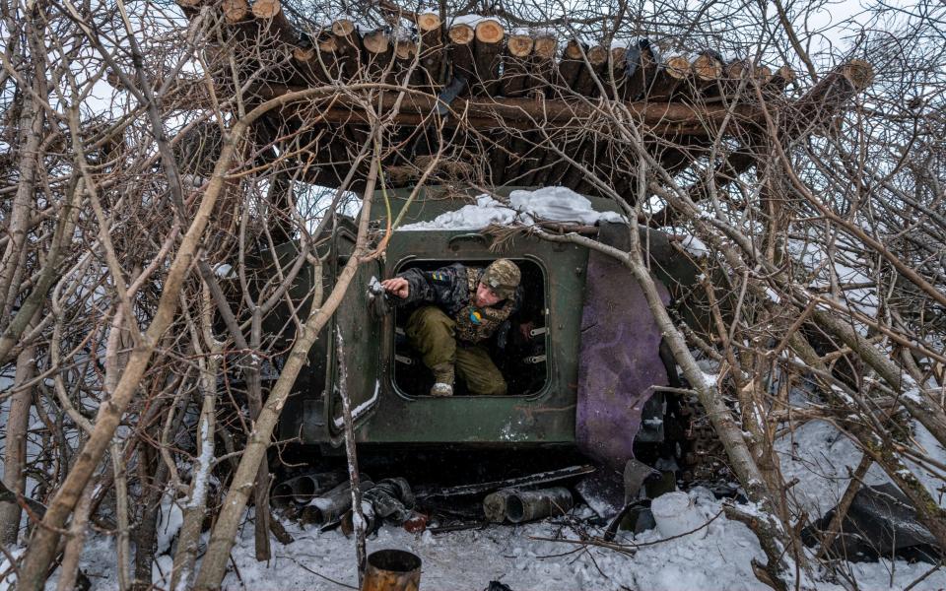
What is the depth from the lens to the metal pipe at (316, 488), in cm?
455.9
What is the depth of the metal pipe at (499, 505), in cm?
426.6
